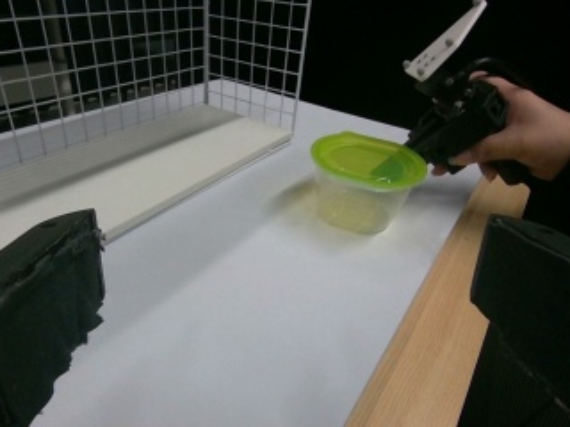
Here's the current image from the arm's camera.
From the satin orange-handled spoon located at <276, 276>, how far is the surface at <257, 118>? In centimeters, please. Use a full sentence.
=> I can't find the satin orange-handled spoon in this picture.
Point to the yellow-green lid.
=> <366, 178>
Is the surface at <120, 198> more distant from the camera than 20 centimetres? (Y/N)
=> Y.
